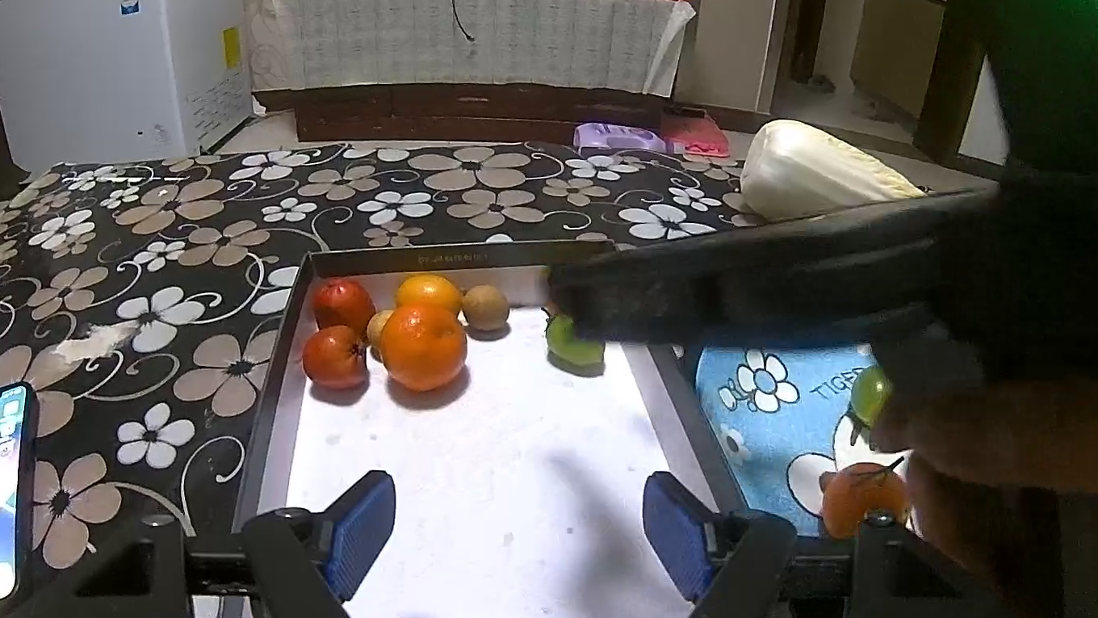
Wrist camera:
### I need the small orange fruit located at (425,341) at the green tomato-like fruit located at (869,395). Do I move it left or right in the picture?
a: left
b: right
b

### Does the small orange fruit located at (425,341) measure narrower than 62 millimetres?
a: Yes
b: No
a

